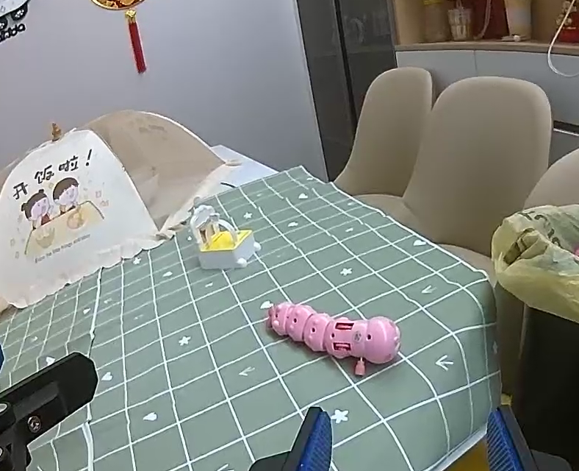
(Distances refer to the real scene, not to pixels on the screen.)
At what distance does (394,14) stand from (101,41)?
4.544 ft

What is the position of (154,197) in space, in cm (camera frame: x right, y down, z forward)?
(-31.2, -9.2, 101.2)

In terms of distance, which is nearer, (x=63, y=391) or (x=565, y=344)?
(x=63, y=391)

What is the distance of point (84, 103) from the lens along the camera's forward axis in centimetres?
202.6

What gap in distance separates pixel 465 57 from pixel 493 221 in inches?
21.15

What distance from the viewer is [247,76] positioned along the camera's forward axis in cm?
226.3

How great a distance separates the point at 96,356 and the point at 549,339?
0.496 meters

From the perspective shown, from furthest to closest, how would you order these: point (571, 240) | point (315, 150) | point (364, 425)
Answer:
point (315, 150) → point (571, 240) → point (364, 425)

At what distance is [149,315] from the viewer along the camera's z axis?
55.0 cm

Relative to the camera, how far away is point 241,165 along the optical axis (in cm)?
113.0

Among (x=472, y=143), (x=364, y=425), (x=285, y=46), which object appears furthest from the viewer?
(x=285, y=46)

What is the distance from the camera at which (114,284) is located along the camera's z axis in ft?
2.213

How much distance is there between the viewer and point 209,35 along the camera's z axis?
6.974ft

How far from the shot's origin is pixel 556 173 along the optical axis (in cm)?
48.5

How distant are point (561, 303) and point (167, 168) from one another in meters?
0.931

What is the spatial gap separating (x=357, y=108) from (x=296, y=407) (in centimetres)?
180.7

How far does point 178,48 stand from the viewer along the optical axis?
210.0 centimetres

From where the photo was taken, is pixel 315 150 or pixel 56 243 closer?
pixel 56 243

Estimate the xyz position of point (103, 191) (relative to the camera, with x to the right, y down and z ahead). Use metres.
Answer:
(-0.347, -0.089, 0.791)

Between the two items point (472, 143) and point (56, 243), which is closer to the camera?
point (56, 243)

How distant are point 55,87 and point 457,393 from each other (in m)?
2.259

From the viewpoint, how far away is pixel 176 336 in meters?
0.490

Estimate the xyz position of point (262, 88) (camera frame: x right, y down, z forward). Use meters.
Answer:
(-0.169, -0.765, 2.307)
